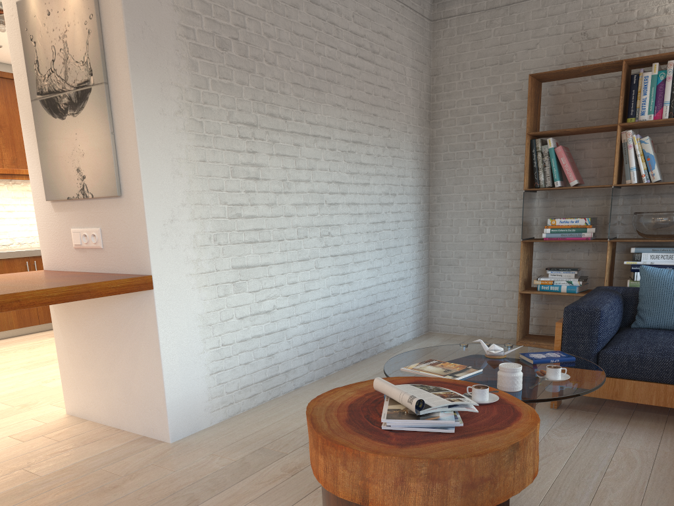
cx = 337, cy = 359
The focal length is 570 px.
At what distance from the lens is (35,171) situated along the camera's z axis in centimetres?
328

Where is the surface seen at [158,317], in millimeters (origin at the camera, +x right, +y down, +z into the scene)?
(-926, -223, 2985)

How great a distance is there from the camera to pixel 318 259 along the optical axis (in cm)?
410

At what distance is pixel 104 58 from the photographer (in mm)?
2750

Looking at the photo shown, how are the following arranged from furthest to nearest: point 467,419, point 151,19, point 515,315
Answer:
point 515,315
point 151,19
point 467,419

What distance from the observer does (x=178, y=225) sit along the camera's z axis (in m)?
3.03

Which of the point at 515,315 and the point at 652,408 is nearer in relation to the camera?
the point at 652,408

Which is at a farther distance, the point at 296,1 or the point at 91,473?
the point at 296,1

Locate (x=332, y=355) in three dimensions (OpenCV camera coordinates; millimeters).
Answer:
(-33, -35, 4391)

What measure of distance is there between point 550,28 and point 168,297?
12.6 ft

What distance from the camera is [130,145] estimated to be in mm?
2794

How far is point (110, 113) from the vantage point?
281 centimetres

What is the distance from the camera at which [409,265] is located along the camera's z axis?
208 inches

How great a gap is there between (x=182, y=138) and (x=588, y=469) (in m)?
2.60

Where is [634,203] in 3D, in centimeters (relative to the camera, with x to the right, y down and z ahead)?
(237, -125, 457)

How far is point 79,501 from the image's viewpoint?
2.53 meters

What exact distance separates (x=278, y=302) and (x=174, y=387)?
979mm

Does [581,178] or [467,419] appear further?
[581,178]

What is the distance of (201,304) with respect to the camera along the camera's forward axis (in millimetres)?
3221

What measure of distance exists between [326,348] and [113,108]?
2.14 meters

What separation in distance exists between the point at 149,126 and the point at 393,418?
6.31ft

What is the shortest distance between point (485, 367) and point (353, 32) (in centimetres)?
277

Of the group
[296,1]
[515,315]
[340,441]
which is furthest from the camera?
[515,315]
